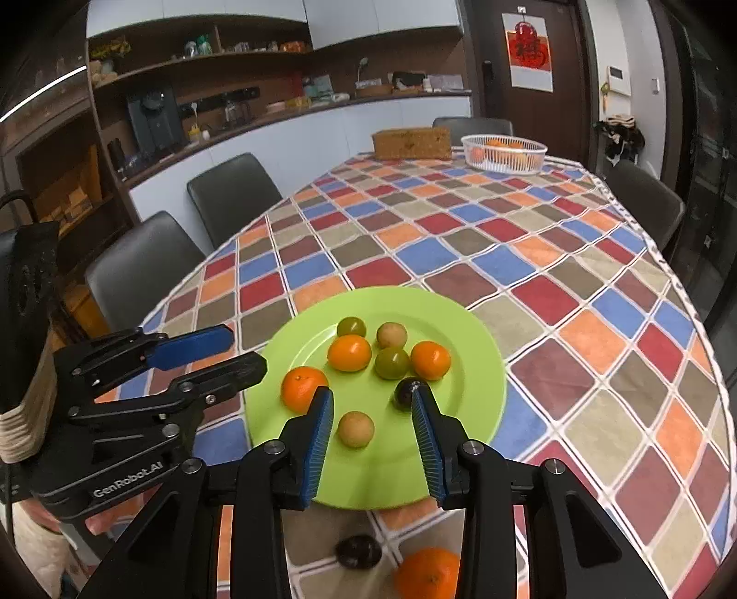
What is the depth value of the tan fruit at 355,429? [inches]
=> 7.4
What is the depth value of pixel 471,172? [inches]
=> 25.9
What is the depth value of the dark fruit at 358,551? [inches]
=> 5.1
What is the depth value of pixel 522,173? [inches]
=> 24.7
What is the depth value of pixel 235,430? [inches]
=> 8.9
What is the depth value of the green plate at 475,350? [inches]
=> 9.1
